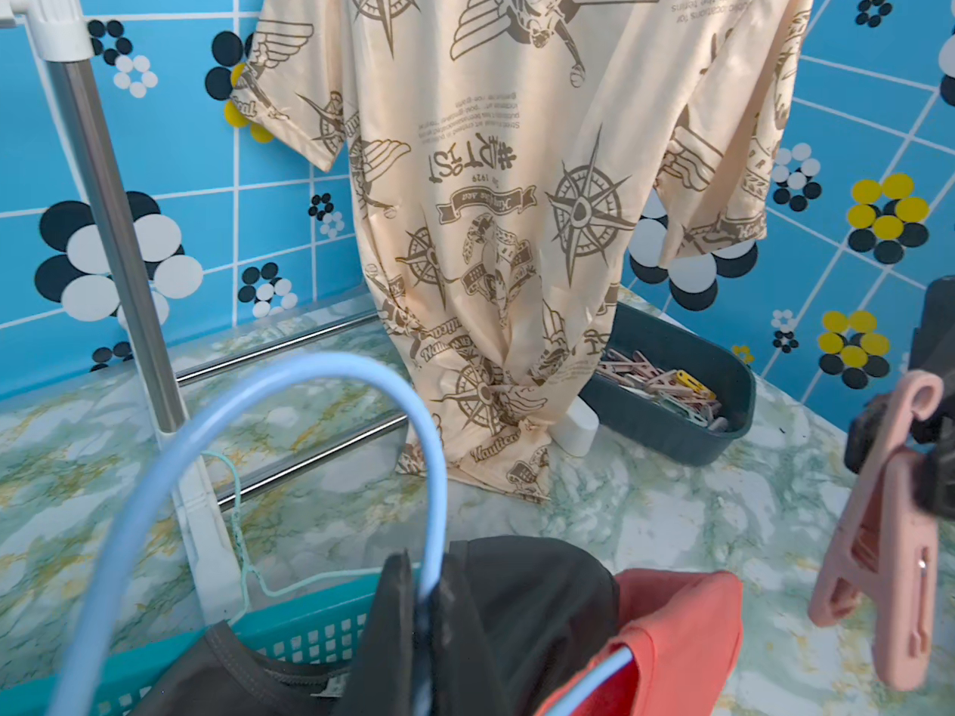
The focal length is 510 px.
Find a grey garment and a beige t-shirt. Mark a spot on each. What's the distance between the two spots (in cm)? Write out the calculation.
Grey garment: pixel (229, 714), depth ≈ 29.2 cm
Beige t-shirt: pixel (536, 35), depth ≈ 40.1 cm
Offset across the image ≈ 46.6 cm
Depth offset = 40.1 − 29.2 = 10.9 cm
Total distance = √(offset across the image² + depth offset²) = √(46.6² + 10.9²) = 47.9 cm
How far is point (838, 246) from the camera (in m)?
0.666
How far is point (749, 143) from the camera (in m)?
0.352
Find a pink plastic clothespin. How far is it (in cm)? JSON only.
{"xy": [879, 563], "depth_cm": 13.7}
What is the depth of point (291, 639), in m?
0.321
